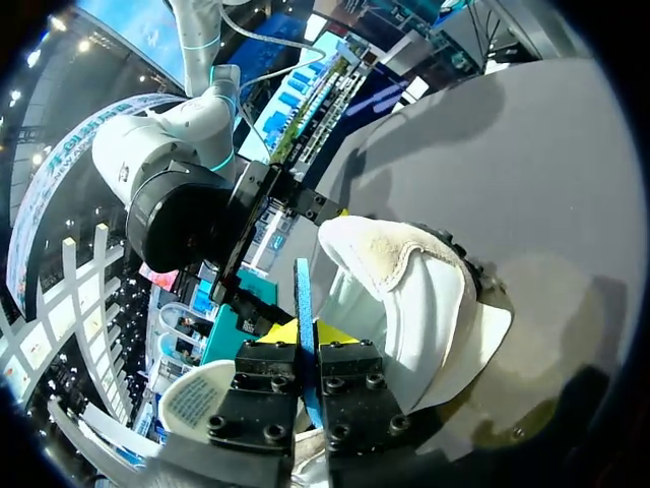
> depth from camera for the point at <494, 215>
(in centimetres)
12.8 cm.
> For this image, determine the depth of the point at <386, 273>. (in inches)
About 3.2 in from the camera.
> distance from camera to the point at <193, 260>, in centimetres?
About 14.6 cm from the camera.
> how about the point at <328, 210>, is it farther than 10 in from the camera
No
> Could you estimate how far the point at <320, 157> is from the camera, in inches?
Roughly 85.3 in from the viewpoint.
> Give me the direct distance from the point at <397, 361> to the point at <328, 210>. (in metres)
Straight line: 0.105 m.
